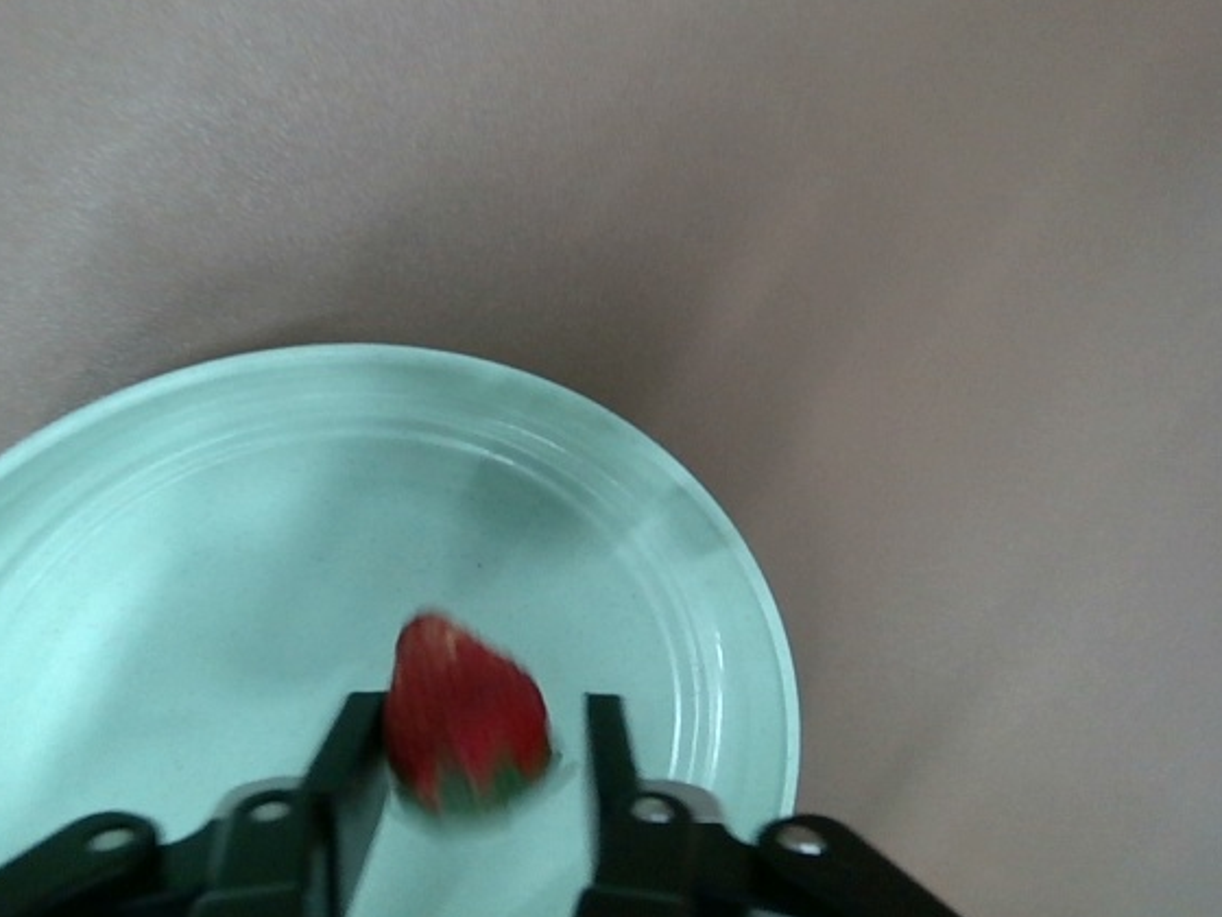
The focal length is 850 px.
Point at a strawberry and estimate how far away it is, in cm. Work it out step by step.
Pixel: (465, 715)
Edges: (446, 617), (479, 802)
Size in pixels = sqrt((479 - 446)**2 + (802 - 617)**2) = 188 px
Physical size ~ 3.1 cm
Distance = focal length * physical size / size in pixels = 850 * 3.1 / 188 = 14.0 cm
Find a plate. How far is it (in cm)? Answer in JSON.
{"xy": [94, 544], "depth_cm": 16.5}
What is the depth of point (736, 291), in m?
0.199
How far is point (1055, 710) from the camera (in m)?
0.248
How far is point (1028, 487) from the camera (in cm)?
23.2
